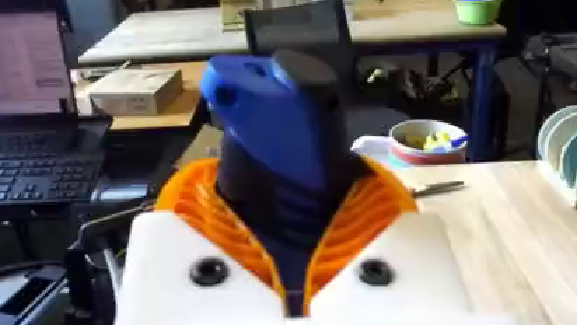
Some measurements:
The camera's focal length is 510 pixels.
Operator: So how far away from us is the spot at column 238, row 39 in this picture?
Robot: approximately 6.1 ft
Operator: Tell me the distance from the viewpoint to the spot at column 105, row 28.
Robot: approximately 7.8 ft
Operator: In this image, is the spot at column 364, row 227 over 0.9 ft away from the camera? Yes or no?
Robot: no
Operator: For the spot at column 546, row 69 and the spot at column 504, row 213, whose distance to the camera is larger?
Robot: the spot at column 546, row 69
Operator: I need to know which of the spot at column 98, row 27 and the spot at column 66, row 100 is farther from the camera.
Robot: the spot at column 98, row 27
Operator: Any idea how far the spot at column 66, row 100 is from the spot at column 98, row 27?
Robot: approximately 4.9 ft
